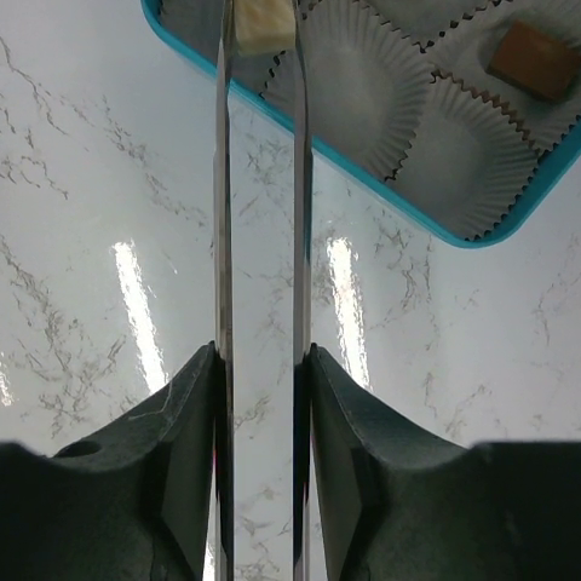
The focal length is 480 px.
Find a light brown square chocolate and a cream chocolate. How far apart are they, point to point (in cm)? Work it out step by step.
Light brown square chocolate: pixel (534, 58), depth ≈ 21.1 cm
Cream chocolate: pixel (259, 21), depth ≈ 12.7 cm
Offset across the image ≈ 12.6 cm
Depth offset = 21.1 - 12.7 = 8.4 cm
Straight-line distance = sqrt(offset across the image^2 + depth offset^2) = sqrt(12.6^2 + 8.4^2) = 15.1 cm
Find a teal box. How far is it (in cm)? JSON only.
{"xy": [454, 218], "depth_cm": 23.3}
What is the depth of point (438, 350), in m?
0.270
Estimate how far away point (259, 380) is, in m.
0.281
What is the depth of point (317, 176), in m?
0.249
